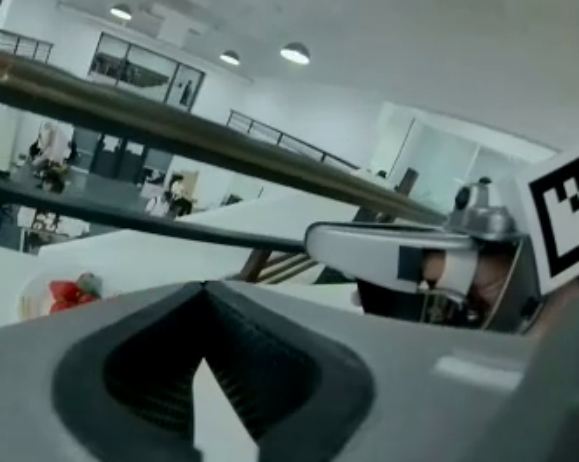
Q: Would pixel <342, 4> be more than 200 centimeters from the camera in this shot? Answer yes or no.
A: yes
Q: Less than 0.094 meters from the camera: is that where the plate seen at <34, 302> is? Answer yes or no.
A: no
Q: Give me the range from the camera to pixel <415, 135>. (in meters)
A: 5.723 meters
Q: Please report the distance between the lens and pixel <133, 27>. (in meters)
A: 4.391 meters
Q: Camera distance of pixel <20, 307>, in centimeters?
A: 21.1 centimeters
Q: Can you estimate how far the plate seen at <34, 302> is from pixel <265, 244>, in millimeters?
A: 534 millimeters
